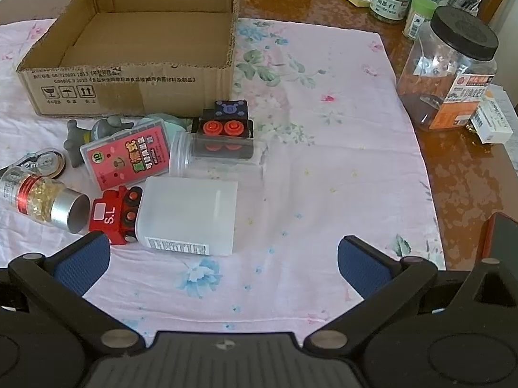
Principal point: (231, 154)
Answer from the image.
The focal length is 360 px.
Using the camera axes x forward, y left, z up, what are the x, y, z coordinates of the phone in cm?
(29.1, -32.2, -11.0)
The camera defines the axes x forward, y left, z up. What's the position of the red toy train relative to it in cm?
(30.5, 9.7, -5.6)
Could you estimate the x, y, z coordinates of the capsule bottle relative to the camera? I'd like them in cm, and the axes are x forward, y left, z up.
(29.8, 16.7, -4.0)
